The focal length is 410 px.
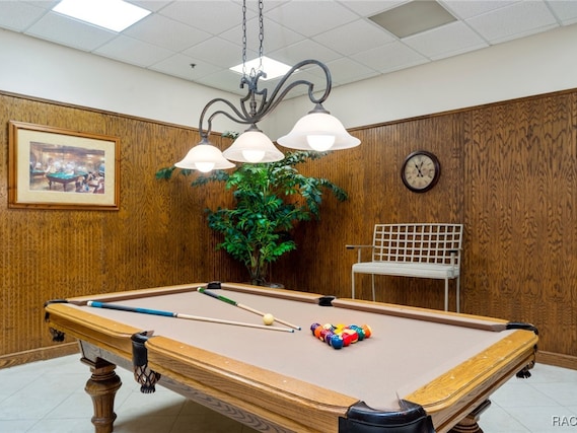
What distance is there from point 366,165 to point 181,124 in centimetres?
225

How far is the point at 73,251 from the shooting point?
4.05 metres

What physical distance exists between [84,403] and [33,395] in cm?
44

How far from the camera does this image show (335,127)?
2.02m

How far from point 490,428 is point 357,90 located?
375 cm

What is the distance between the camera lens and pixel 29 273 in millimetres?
3786

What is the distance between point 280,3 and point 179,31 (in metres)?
1.04

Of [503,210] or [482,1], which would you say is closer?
[482,1]

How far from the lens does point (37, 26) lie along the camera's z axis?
3.55 metres

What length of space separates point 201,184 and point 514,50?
343 cm

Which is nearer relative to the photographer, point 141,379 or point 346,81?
point 141,379

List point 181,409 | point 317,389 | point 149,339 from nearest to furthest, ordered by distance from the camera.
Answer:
point 317,389 < point 149,339 < point 181,409

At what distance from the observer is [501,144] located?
383cm

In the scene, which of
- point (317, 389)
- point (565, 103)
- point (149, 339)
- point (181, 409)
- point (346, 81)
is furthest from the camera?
point (346, 81)

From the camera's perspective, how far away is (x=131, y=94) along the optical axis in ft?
14.7

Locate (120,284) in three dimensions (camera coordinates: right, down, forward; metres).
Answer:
(-1.76, 0.71, 4.36)

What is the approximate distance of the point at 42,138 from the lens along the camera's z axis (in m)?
3.85

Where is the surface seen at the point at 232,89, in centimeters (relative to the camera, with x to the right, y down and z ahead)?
(-71, -162, 528)

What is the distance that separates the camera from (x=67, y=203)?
4.01 meters

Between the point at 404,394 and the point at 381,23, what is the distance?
10.6 feet

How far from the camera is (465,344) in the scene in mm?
1572

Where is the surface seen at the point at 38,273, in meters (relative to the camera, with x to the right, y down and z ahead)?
(-2.28, 0.52, 3.83)
